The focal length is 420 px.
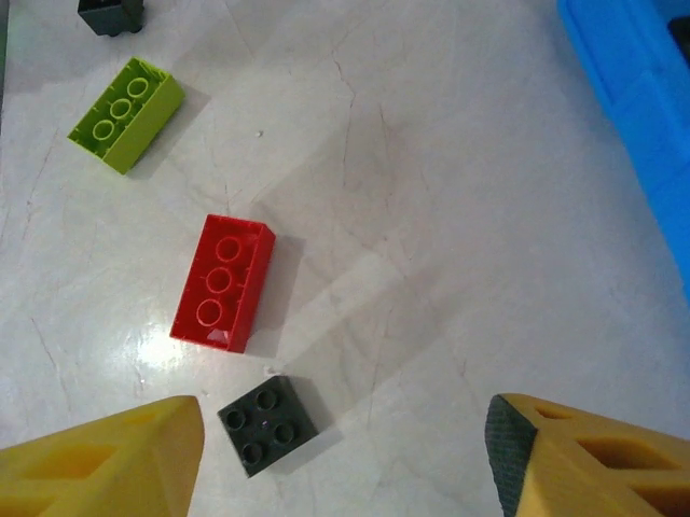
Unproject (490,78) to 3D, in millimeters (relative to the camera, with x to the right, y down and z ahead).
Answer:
(85, -103, 238)

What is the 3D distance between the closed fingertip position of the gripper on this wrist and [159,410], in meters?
0.039

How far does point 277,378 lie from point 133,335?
0.092m

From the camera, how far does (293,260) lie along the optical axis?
0.225 meters

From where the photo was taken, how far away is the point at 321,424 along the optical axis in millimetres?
200

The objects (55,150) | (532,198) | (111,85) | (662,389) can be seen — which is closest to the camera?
(662,389)

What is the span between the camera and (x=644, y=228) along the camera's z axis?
7.99 inches

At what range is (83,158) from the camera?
26.5 cm

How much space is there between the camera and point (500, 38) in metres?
0.244

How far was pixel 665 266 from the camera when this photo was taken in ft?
0.646

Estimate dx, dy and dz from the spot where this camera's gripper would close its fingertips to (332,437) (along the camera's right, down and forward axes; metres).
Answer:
(-0.005, 0.048, 0.105)

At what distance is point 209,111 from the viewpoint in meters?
0.260

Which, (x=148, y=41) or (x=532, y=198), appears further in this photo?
(x=148, y=41)

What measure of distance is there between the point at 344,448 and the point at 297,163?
152 millimetres

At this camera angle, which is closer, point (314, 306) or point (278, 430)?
point (278, 430)

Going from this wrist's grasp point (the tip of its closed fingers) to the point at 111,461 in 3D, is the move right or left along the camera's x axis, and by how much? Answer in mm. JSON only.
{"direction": "left", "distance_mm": 36}

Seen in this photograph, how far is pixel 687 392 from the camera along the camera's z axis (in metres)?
0.182

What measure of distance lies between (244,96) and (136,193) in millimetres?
88

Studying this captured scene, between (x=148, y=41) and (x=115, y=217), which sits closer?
(x=115, y=217)

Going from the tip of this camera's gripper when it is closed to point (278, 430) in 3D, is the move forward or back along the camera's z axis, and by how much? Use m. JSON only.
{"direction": "forward", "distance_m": 0.091}

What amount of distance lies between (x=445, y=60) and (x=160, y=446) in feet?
0.806

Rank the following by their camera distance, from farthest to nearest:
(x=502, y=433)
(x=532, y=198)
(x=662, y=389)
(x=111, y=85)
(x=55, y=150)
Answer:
(x=55, y=150) → (x=111, y=85) → (x=532, y=198) → (x=662, y=389) → (x=502, y=433)

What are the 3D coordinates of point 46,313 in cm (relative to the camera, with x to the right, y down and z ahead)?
(-16.6, 3.1, 23.8)

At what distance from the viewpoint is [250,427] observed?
0.610 ft

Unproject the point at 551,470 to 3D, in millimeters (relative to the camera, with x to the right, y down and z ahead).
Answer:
(34, 34, 68)

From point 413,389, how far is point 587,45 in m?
0.185

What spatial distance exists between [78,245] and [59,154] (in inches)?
2.64
